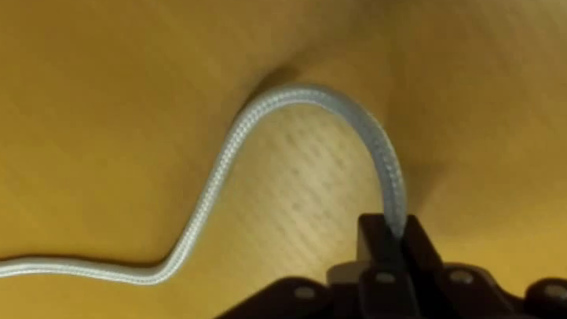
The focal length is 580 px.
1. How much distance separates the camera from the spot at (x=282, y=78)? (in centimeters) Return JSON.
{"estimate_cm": 18.9}
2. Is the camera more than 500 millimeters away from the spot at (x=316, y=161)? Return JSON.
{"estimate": false}
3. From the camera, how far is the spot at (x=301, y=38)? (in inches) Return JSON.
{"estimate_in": 7.2}
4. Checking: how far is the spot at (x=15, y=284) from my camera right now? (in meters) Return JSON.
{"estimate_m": 0.250}
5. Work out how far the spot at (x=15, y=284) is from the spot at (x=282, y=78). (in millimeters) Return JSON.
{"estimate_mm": 154}
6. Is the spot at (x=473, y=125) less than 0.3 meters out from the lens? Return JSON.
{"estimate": true}
